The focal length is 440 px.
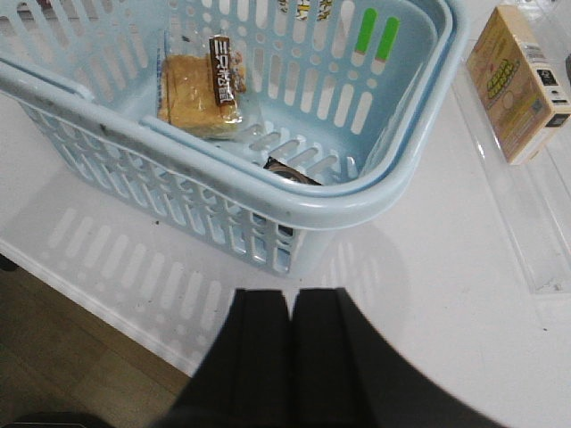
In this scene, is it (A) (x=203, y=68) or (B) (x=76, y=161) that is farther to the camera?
(A) (x=203, y=68)

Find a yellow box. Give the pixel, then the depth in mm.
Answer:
[517,85], 448 mm

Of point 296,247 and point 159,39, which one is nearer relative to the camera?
point 296,247

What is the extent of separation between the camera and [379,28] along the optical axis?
1.153 ft

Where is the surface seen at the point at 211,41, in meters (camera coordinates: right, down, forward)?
(-0.067, -0.153, 0.416)

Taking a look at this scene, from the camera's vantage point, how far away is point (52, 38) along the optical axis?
0.35 metres

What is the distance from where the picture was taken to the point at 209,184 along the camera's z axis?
0.23 m

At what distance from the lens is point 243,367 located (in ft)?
0.27

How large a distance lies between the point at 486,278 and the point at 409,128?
0.23m

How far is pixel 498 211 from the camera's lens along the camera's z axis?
1.466 ft

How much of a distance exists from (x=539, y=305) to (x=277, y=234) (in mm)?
263

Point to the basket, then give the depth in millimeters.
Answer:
(295,200), 213 millimeters

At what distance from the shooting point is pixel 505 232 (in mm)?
435

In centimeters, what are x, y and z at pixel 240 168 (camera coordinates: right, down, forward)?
(-2.1, -1.7, 22.1)

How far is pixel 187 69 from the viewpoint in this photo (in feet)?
1.39

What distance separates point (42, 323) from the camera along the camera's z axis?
1151mm

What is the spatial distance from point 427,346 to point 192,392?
337mm

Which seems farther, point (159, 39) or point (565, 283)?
point (159, 39)

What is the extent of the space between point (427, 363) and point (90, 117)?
31.1 cm
